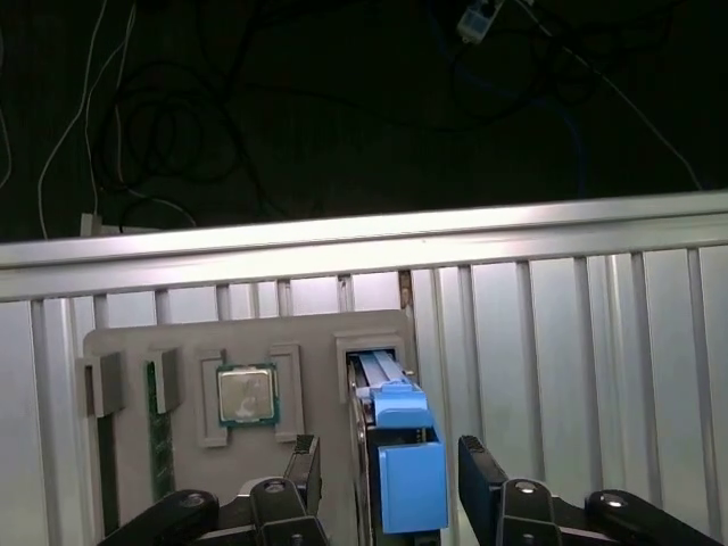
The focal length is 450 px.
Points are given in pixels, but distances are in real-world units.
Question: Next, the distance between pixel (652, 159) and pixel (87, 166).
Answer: 1446 millimeters

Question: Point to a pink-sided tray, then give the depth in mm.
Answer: No pink-sided tray visible

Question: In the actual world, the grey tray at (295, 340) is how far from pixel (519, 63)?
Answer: 1129 millimeters

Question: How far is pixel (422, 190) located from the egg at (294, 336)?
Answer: No egg in this image

